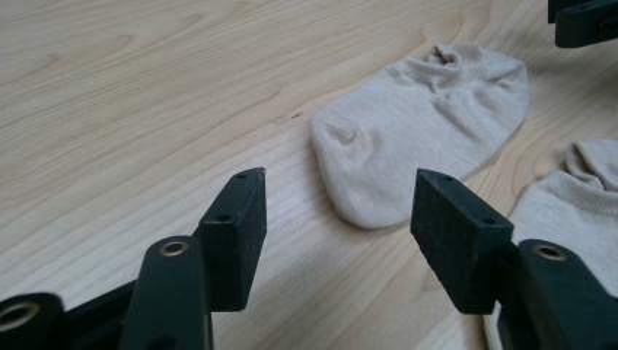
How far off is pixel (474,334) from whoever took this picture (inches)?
4.9
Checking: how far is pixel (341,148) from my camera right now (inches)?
6.5
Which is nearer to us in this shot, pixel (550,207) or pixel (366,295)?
pixel (366,295)
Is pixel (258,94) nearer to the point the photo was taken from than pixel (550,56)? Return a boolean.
True
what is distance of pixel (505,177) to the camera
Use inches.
6.7
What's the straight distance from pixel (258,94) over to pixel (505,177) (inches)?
5.7
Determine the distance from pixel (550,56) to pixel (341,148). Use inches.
7.9
